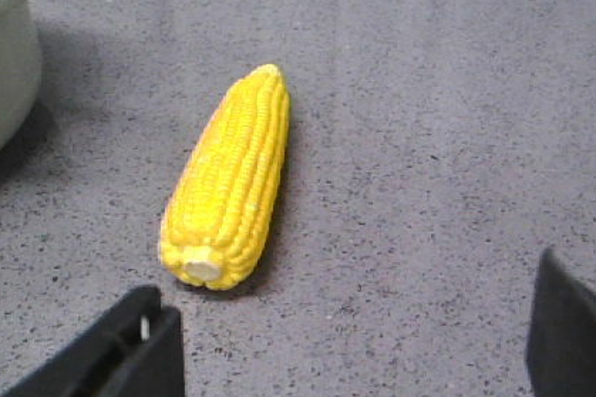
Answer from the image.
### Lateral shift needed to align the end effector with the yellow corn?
Roughly 6.1 cm to the left for the yellow corn.

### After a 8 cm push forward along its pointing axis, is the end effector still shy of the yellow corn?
Yes

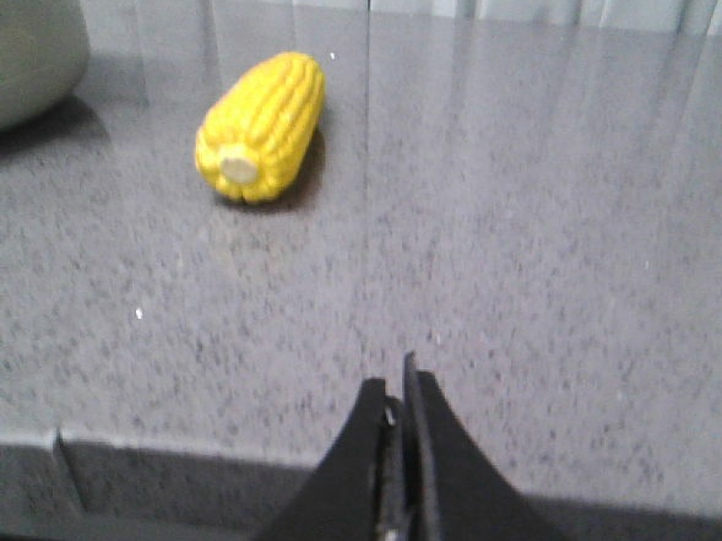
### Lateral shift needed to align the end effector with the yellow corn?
Roughly 6.7 cm to the left for the yellow corn.

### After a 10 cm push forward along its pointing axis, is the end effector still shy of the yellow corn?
Yes

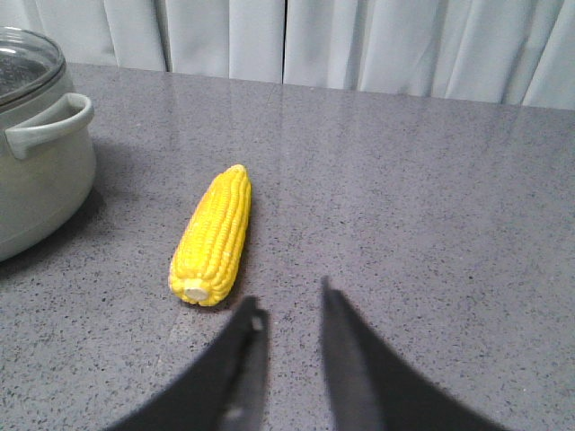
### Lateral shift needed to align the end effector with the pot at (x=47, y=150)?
Roughly 19.0 cm to the left for the pot.

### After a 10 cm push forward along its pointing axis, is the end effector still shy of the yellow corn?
Yes

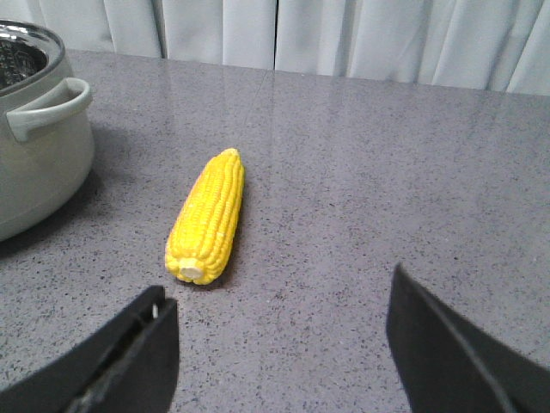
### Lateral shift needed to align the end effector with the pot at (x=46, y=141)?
Roughly 18.8 cm to the left for the pot.

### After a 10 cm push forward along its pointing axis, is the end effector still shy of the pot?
Yes

